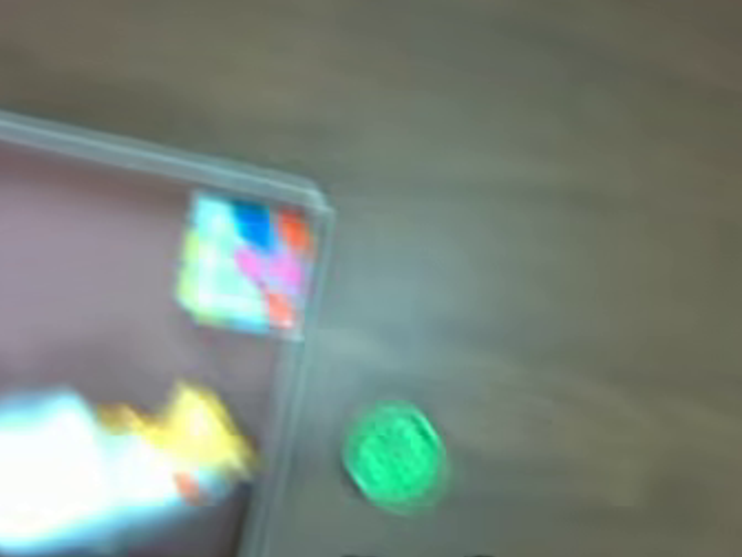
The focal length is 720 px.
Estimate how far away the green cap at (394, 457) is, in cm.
39.3
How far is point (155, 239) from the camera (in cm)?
40.0
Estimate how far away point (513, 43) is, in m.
0.450
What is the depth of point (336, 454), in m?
0.403
